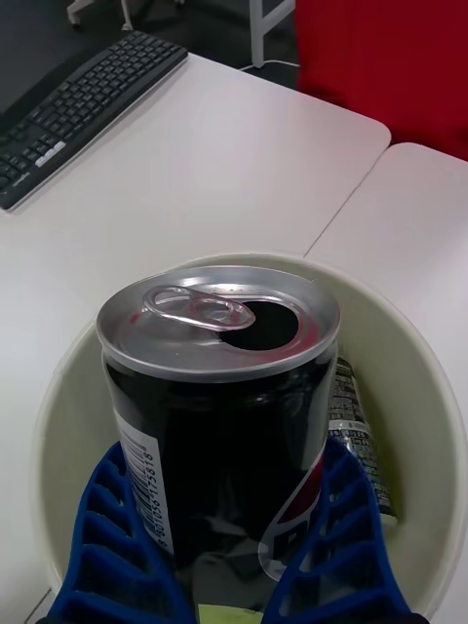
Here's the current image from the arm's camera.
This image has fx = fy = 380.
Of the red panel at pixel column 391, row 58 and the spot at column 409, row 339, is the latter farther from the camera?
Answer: no
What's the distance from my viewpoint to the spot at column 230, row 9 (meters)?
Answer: 2.163 m
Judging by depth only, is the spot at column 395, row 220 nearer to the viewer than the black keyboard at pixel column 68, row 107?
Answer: yes
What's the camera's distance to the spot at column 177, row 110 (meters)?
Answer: 0.639 m
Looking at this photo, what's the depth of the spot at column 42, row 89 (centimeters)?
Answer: 66.9 cm
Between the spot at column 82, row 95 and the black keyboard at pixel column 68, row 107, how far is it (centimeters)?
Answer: 3.5 cm
